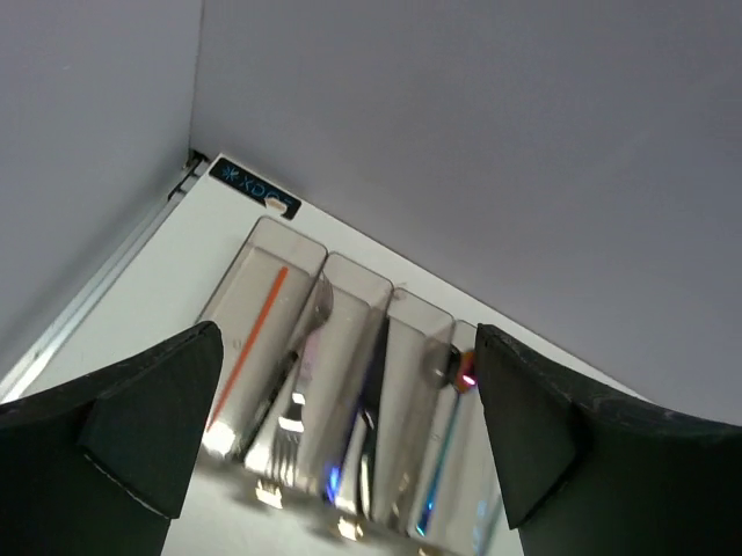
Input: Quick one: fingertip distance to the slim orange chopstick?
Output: 361 millimetres.
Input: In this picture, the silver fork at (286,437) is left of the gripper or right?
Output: Left for the silver fork.
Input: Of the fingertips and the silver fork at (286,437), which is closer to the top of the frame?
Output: The fingertips are nearer the top of the frame than the silver fork at (286,437).
